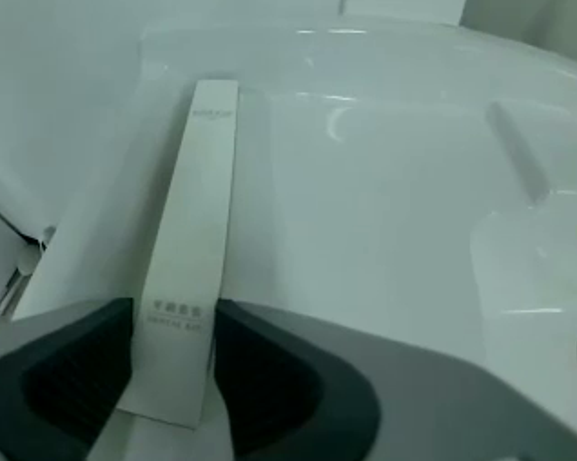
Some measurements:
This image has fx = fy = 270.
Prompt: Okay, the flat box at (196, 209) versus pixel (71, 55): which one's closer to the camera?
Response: flat box at (196, 209)

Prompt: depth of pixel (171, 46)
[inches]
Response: 6.7

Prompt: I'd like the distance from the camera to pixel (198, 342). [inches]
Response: 4.3

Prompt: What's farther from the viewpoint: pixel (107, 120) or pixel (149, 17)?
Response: pixel (107, 120)

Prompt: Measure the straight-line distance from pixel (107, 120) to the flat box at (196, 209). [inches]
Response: 8.9

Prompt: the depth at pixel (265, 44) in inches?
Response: 6.8

